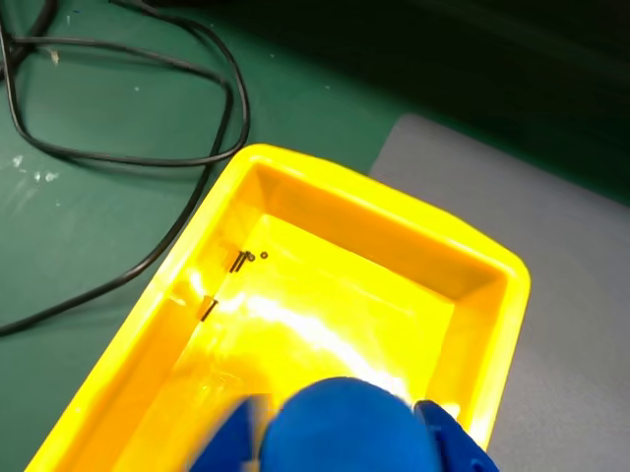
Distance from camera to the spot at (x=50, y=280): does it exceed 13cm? yes
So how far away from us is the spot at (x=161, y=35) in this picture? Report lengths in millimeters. about 275mm
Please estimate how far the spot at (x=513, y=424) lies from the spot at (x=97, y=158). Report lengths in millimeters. about 299mm
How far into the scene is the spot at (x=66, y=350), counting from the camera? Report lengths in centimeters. about 19.2cm
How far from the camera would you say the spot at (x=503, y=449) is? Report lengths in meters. about 0.182m
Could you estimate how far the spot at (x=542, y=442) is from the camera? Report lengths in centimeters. about 18.4cm
